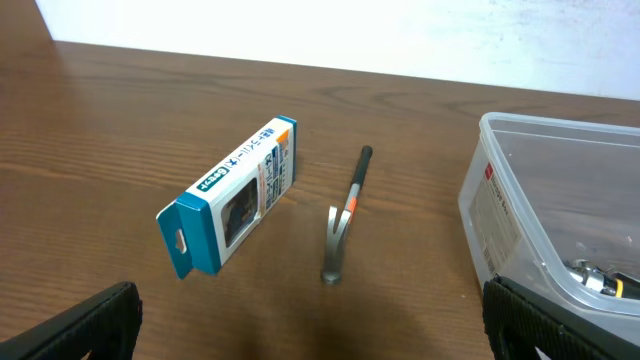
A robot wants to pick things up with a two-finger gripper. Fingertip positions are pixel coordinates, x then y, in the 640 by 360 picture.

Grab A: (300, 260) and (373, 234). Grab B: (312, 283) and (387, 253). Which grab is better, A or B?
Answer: A

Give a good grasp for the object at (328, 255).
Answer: [[311, 242], [358, 250]]

